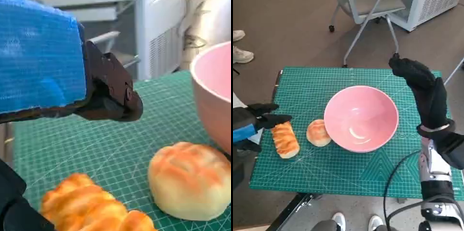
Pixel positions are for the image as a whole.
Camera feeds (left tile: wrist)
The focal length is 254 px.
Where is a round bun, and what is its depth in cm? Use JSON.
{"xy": [192, 180], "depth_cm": 21.1}
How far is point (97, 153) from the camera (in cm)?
32.4
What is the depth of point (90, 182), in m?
0.22
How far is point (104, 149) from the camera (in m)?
0.33
